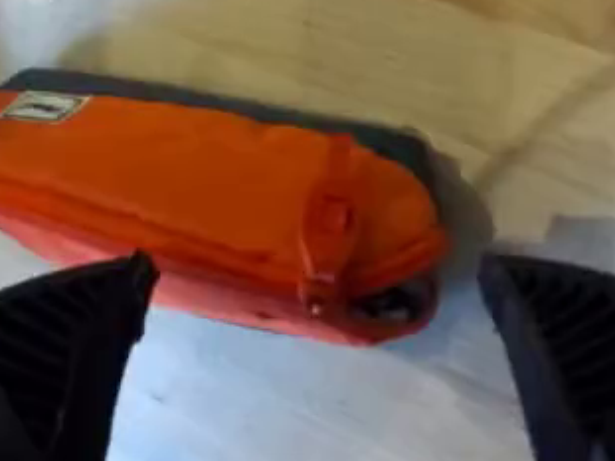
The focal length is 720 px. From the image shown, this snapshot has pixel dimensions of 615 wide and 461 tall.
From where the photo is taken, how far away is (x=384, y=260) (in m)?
0.22

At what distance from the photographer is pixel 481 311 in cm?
27.9

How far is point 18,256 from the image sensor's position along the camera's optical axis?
0.38 m

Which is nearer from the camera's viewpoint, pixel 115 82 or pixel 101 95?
pixel 101 95

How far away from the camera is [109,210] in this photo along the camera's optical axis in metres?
0.23

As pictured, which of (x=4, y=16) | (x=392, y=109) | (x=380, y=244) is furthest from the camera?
(x=4, y=16)

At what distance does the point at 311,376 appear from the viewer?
1.031ft

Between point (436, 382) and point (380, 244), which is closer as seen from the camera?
point (380, 244)

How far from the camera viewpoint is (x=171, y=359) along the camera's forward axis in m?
0.34

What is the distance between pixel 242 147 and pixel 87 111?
0.239ft

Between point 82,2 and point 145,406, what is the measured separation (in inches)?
7.69

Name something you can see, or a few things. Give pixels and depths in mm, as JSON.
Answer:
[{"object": "bag", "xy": [165, 190], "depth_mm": 237}]

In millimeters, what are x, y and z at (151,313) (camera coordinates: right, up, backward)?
(-74, -39, -345)

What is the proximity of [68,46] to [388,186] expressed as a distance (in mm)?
191

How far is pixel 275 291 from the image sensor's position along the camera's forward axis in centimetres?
21.3

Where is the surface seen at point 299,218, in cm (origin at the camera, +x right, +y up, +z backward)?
(-0.2, 0.4, -22.2)

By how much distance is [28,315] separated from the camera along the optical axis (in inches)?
6.07
